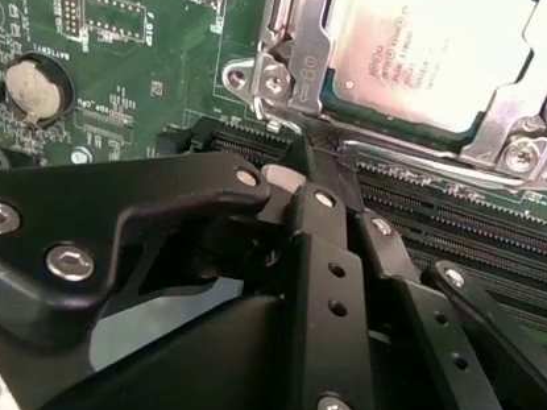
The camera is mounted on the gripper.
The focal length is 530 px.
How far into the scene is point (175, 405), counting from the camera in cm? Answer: Approximately 6.4 cm
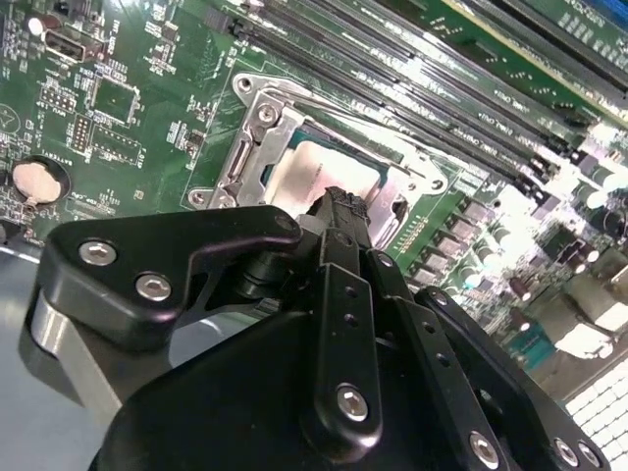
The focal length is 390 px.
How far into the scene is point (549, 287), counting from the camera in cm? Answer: Approximately 20.7 cm
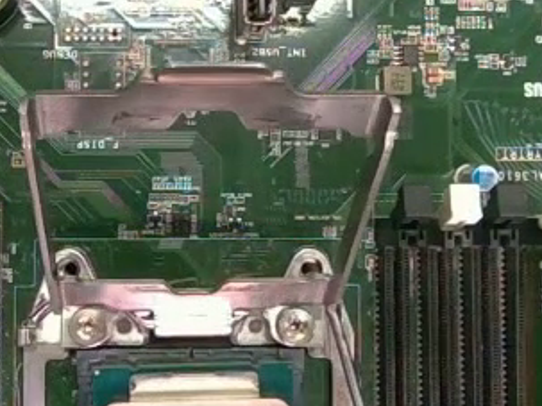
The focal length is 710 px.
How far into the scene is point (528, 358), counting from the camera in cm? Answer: Approximately 17.2 cm
